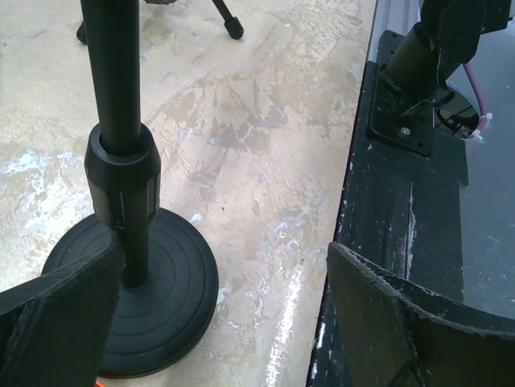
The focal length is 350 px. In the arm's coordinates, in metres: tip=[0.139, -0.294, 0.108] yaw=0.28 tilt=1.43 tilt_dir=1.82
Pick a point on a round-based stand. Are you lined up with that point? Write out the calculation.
Round-based stand: pixel (166, 310)
Where the gripper would land if it went straight down: (202, 306)
Offset right in the picture ~ -0.022 m
Offset up in the picture ~ -0.004 m
Picture right, in the arm's axes = (cos(yaw), sin(yaw)) = (cos(0.28), sin(0.28)) = (0.961, 0.276)
Picture up, in the arm's axes = (-sin(yaw), cos(yaw)) = (-0.276, 0.961)
Move = offset right * picture right + offset up * picture up = -0.022 * (0.961, 0.276) + (-0.004) * (-0.276, 0.961) = (-0.020, -0.010) m
Goal = tip + move = (0.139, -0.294) + (-0.020, -0.010) = (0.119, -0.304) m
Length of the move = sqrt((-0.020)**2 + (-0.010)**2) = 0.022 m
Lined up (within 0.02 m)? 0.022 >= 0.02, so no
